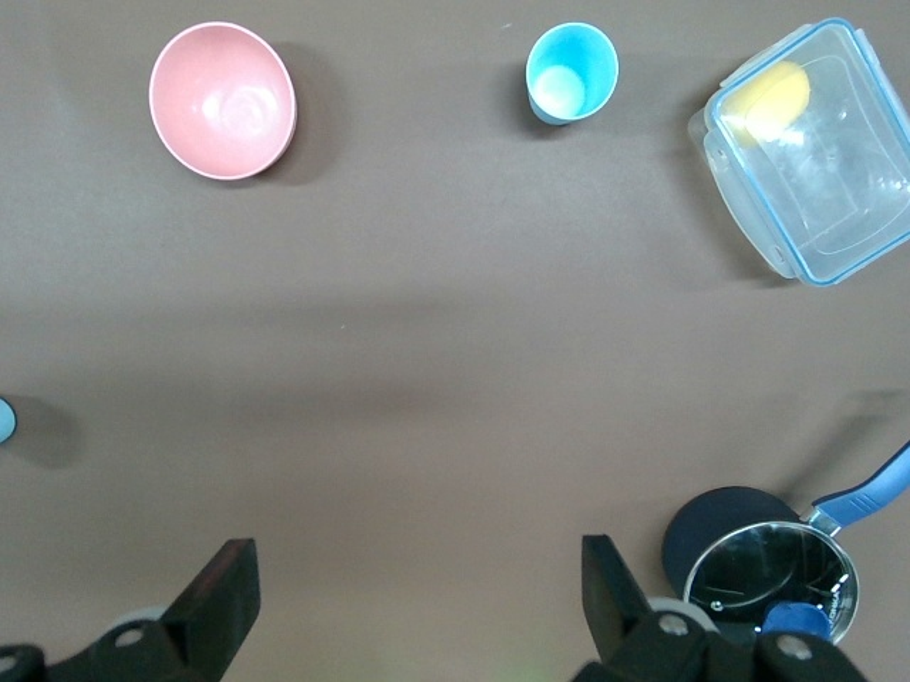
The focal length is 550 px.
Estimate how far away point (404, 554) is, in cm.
64.3
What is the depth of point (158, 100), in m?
0.507
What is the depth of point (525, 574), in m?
0.642
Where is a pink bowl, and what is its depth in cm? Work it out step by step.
Location: (222, 103)
Opposite edges: (154, 123), (289, 78)
Size in the image = √((289 - 154)² + (123 - 78)²) = 142 px
True size ≈ 13.3 cm
Distance = focal length · true size / size in the image = 550 · 13.3 / 142 = 51.5 cm
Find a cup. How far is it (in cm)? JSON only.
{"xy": [573, 63], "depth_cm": 51.8}
